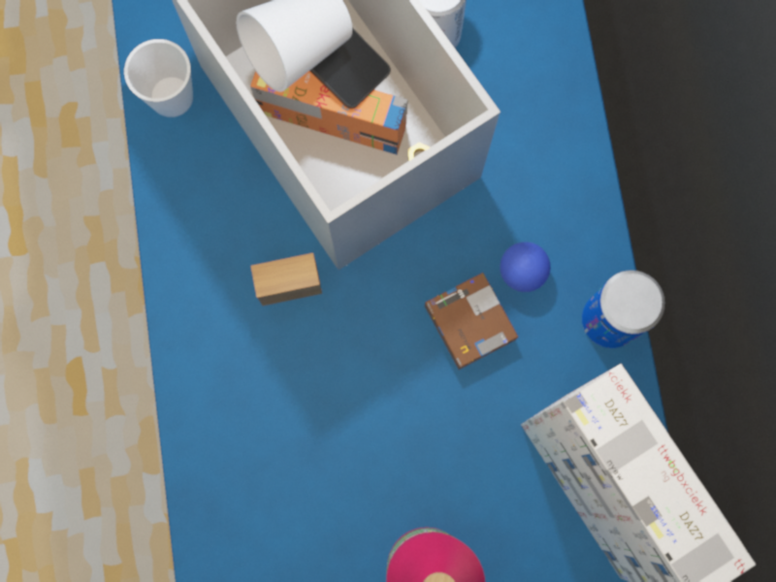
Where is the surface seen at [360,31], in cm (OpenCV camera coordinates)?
(-3.3, -31.2, 130.3)

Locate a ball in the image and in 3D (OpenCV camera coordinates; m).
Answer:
(525, 267), at (0.151, -0.026, 1.194)

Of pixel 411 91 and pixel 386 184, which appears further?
pixel 411 91

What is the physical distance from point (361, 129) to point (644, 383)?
43.0 cm

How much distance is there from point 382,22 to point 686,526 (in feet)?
2.118

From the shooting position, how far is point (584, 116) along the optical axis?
1286mm

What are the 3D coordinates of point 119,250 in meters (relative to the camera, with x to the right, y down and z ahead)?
(-0.470, -0.071, 1.900)

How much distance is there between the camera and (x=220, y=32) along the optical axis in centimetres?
123.4

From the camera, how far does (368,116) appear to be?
46.81 inches

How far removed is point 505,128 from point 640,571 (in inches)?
20.88

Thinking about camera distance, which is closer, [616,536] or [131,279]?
[616,536]

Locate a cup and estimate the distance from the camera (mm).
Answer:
[292, 36], 1094 mm

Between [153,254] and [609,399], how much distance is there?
0.582 metres

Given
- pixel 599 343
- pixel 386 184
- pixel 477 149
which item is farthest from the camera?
pixel 599 343

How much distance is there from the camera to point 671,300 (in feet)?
4.988

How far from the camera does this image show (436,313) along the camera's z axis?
1.213 m

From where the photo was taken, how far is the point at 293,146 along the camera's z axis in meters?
1.276

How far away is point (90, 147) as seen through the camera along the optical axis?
193.5 centimetres

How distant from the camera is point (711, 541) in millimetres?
902
